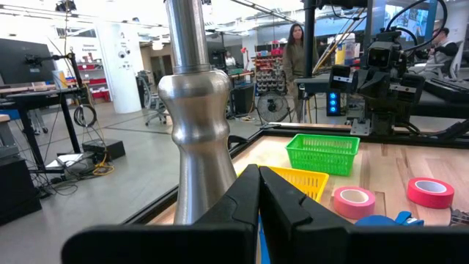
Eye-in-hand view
Does the end effector need a leftward or rightward shift to align with the red tape roll at (x=430, y=193)?
=> right
After a 400 millimetres push forward along its pointing axis, is the end effector still shy of the pink tape roll at (x=354, y=199)? True or false?
=> False.
alignment move for the pink tape roll at (x=354, y=199), in millimeters? Digits only. Positive means left and down.
=> (-161, 151)
Approach-axis distance from fingertips to the red tape roll at (x=430, y=193), please. (in millimeters) Digits only.
=> 174
Is it an upward or downward move in the gripper's image to point at the red tape roll at (x=430, y=193)?
=> down
